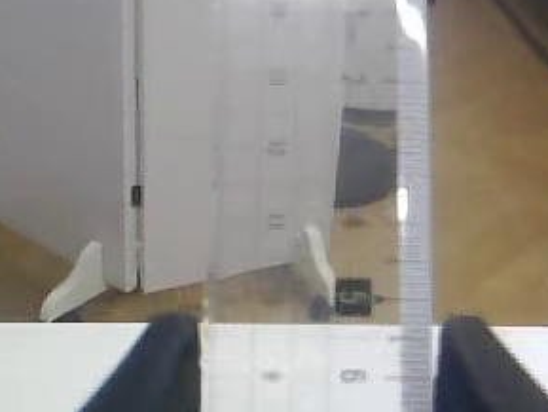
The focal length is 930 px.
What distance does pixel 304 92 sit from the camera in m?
0.127

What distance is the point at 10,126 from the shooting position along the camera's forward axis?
6.119ft

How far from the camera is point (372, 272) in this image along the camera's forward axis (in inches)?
4.87

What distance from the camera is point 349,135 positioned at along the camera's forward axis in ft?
0.417

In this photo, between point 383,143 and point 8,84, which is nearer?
point 383,143

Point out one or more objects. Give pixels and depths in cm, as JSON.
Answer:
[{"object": "wood floor", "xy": [529, 152], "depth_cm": 279.5}]

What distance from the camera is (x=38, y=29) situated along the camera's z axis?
169.5 cm

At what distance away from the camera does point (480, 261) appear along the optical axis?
2.241 m

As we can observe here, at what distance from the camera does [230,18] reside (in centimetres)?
12.9

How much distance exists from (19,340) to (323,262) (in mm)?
574

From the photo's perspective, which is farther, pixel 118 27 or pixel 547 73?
pixel 547 73

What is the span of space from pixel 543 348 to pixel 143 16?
1.060 meters

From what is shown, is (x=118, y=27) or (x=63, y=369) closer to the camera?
(x=63, y=369)

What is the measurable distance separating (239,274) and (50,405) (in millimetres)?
517

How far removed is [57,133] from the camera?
178.8 centimetres

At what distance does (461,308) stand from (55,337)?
151.4 centimetres

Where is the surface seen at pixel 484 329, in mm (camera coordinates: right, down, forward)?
(25, 15, 112)

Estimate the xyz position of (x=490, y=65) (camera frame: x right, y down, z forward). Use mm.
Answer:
(804, -521, 3418)
